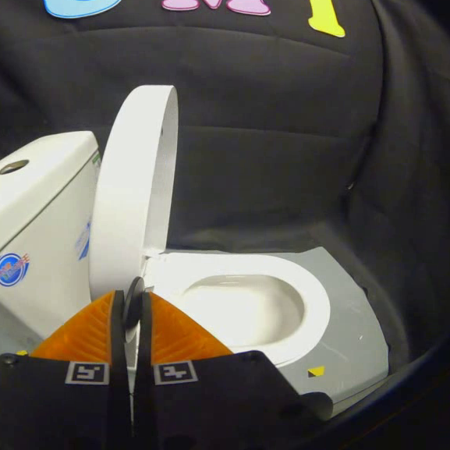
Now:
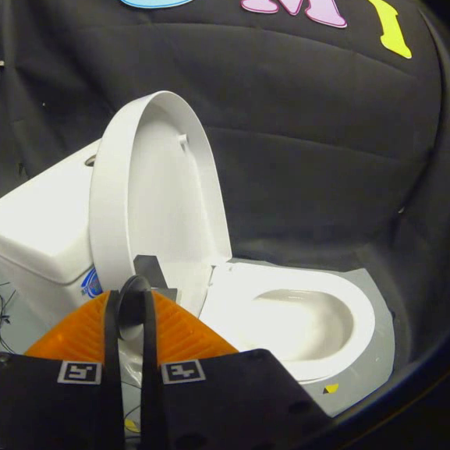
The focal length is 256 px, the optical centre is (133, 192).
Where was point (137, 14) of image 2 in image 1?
[64, 24]
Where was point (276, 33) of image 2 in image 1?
[197, 29]
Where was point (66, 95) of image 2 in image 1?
[2, 109]
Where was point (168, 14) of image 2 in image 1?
[93, 22]
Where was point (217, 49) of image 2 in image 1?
[138, 51]
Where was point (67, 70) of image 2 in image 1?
[1, 85]
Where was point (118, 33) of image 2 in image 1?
[45, 45]
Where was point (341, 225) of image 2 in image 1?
[287, 207]
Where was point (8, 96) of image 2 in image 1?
out of view
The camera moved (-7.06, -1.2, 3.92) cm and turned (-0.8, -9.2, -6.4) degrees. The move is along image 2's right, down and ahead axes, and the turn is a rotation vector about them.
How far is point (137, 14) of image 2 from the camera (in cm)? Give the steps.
In image 1: (64, 24)
Lens distortion: too large to triangulate
Depth ≈ 63.5 cm
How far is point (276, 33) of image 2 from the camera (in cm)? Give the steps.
In image 1: (197, 29)
Lens distortion: too large to triangulate
Depth ≈ 52.7 cm
